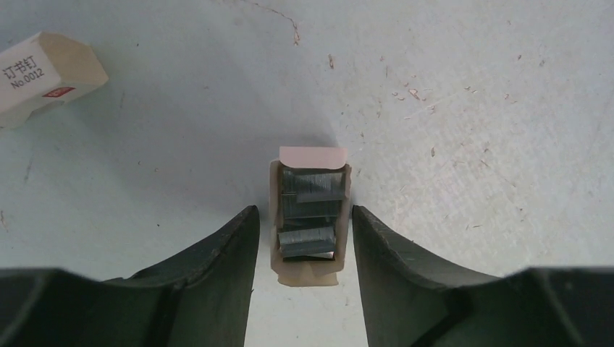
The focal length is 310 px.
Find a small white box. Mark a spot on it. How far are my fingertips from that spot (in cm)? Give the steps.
Where the fingertips would meet: pixel (305, 211), depth ≈ 14.9 cm
Small white box: pixel (52, 70), depth ≈ 10.5 cm
Forward = object depth - fingertip depth = 10.5 - 14.9 = -4.4 cm
Right of the fingertips ≈ -8.6 cm
Down from the fingertips ≈ -5.3 cm
Straight-line distance = sqrt(forward^2 + right^2 + down^2) = sqrt((-4.4)^2 + (-8.6)^2 + (-5.3)^2) = 11.0 cm
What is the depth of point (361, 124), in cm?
14.1
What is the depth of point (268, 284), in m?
0.164
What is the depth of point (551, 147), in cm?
14.6
